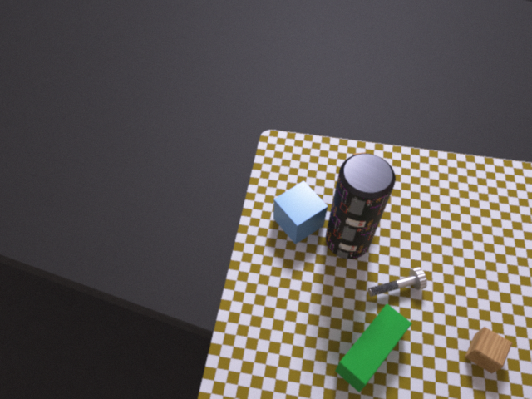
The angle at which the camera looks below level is 57 degrees.
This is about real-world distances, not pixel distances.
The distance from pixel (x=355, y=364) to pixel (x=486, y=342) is 134 millimetres.
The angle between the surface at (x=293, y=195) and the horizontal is 0 degrees.
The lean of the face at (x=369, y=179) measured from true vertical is 90 degrees.
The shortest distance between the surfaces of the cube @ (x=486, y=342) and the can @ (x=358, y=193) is 139 millimetres.
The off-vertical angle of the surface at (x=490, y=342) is 90 degrees.
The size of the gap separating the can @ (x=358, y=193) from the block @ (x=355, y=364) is 68 millimetres.
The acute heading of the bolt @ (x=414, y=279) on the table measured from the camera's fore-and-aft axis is 74 degrees.
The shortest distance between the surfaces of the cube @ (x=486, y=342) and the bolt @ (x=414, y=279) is 65 millimetres.
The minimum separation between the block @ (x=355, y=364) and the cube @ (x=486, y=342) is 62 millimetres.
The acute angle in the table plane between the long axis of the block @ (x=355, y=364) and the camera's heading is 43 degrees.
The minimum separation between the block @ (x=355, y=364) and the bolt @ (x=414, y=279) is 17 millimetres.
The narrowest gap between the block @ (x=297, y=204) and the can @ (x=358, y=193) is 7 millimetres.
